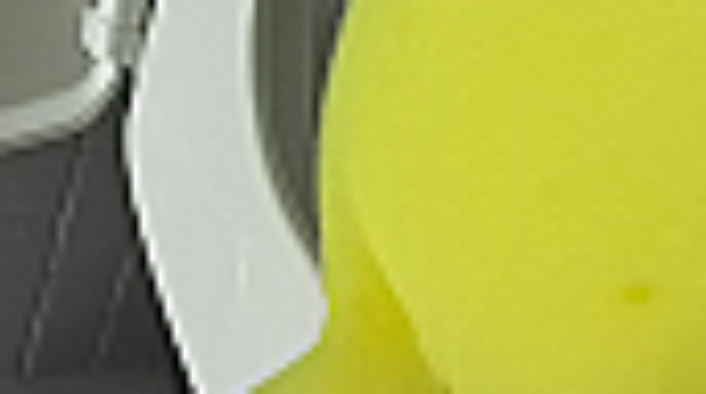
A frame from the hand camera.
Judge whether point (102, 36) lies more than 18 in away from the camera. nope
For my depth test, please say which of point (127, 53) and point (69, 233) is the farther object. Point (69, 233) lies farther out.
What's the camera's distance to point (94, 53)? Point (94, 53) sits about 13.4 in away.
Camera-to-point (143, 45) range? Estimated at 13.3 in.
